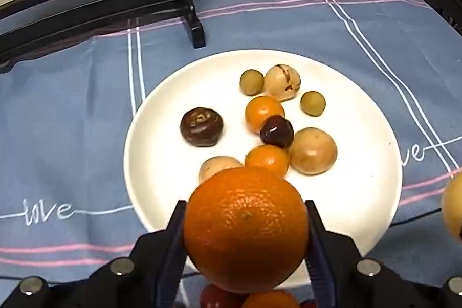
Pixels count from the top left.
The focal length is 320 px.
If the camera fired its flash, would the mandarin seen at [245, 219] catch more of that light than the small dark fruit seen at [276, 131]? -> yes
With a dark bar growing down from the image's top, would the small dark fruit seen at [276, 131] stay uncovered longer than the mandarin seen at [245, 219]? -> no
